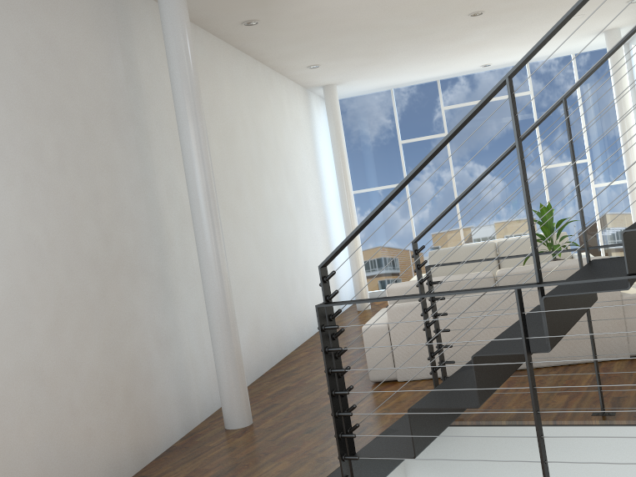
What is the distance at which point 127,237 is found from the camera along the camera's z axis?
3.57m

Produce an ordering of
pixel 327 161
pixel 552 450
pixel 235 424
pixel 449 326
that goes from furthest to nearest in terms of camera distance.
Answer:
pixel 327 161 > pixel 449 326 > pixel 235 424 > pixel 552 450

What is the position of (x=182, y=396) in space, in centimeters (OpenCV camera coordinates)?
(-71, 83, 389)

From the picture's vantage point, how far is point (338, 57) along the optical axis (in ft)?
21.4

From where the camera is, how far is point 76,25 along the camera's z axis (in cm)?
339

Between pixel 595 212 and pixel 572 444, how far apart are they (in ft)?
18.4

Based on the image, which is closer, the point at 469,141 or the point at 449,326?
the point at 449,326

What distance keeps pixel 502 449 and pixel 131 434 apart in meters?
1.65

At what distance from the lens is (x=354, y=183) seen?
882 centimetres

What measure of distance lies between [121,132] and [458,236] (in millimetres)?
5588

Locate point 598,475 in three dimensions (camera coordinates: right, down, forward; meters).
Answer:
(1.17, 0.98, 3.06)

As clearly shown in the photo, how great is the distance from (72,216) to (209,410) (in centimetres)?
157

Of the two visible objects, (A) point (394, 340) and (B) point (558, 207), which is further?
(B) point (558, 207)

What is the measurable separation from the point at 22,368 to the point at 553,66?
7105mm

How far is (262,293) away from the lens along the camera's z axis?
5427 millimetres

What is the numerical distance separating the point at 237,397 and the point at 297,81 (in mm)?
4228

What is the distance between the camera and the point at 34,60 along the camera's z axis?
9.93ft

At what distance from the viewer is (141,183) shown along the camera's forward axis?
12.4 feet

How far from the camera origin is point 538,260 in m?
2.23

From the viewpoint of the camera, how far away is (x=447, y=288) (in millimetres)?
4254

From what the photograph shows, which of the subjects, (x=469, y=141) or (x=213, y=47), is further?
(x=469, y=141)

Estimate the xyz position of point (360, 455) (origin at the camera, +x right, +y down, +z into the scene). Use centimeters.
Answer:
(15, 75, 256)

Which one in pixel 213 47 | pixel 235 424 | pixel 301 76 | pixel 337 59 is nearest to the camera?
pixel 235 424
